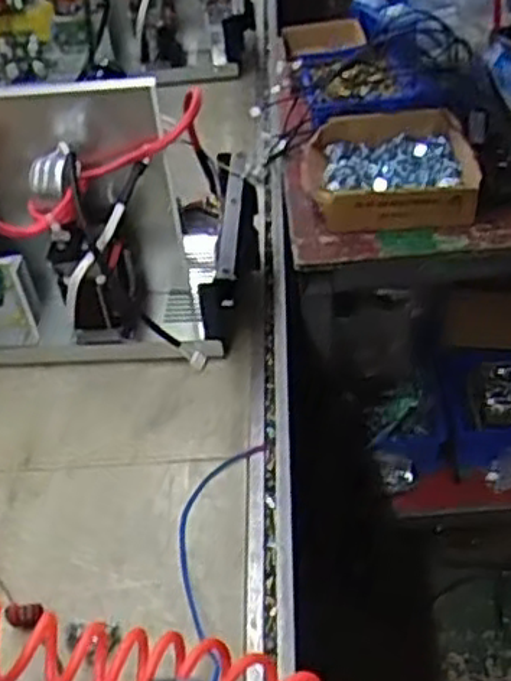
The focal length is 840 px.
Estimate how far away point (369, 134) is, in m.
1.06
